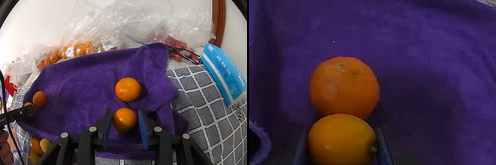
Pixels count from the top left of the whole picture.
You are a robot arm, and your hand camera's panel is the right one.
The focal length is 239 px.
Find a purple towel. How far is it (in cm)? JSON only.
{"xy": [384, 19], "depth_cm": 21.9}
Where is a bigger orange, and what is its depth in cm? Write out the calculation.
Location: (344, 88)
Edges: (309, 84), (380, 89)
Span in pixels = sqrt((380 - 309)^2 + (89 - 84)^2) = 71 px
True span ≈ 4.2 cm
Depth = focal length * true span / span in pixels = 239 * 4.2 / 71 = 14.1 cm
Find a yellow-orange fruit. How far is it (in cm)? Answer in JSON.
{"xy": [341, 145], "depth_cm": 10.4}
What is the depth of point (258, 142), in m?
0.103
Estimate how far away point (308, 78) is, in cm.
16.0
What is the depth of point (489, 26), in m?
0.269
